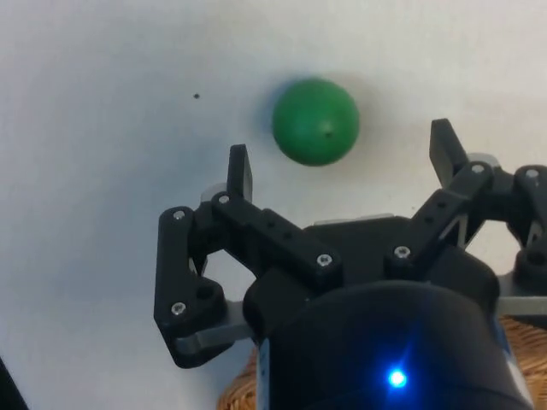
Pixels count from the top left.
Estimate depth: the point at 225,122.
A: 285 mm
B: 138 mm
A

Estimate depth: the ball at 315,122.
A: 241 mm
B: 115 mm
A

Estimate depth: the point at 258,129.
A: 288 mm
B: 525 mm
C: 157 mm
A

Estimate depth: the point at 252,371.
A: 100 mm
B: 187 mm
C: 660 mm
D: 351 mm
D

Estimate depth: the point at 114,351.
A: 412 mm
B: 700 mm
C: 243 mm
A

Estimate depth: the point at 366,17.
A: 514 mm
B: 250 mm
B

